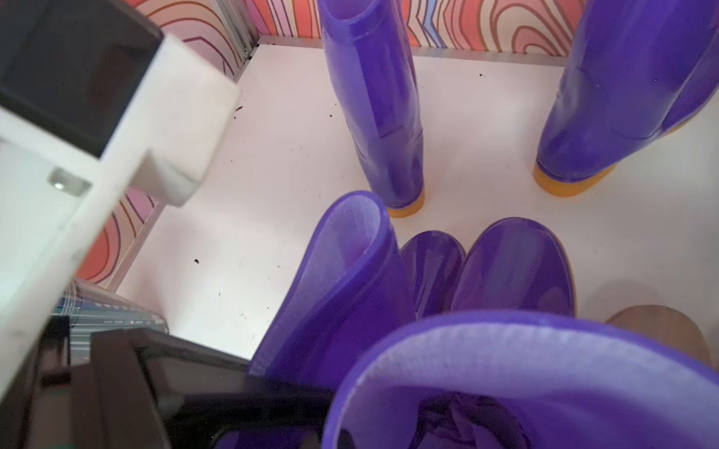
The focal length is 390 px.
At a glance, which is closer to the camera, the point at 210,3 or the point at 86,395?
the point at 86,395

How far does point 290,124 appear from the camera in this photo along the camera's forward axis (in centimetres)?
57.4

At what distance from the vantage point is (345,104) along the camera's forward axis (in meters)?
0.321

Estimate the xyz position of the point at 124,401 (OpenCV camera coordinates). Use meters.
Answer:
(-0.047, 0.033, 0.073)

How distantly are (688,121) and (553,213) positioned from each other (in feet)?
0.568

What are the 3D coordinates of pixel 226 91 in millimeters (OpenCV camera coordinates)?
(-32, -30, 91)

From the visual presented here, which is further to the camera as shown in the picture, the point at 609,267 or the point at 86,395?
the point at 609,267

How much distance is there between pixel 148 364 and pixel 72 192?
0.138 feet

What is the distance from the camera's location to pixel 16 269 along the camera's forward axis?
7.2 cm

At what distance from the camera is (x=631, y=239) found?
1.339 feet

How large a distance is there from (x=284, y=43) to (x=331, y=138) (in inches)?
9.49

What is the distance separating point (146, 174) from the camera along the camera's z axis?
83mm

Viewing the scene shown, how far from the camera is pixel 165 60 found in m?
0.083

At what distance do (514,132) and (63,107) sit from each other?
1.619 ft

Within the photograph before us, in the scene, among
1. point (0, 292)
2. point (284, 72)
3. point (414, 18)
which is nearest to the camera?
point (0, 292)

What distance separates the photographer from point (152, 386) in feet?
0.280

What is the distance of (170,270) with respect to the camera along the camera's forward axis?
49.9 centimetres

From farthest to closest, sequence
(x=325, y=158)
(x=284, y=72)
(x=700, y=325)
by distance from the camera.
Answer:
(x=284, y=72), (x=325, y=158), (x=700, y=325)

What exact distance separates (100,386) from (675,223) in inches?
19.37

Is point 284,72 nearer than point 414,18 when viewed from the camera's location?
No

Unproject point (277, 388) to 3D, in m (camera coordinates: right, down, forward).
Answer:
(-0.025, 0.046, 0.115)

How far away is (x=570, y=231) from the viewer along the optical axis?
0.424m

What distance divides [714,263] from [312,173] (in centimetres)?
42.9
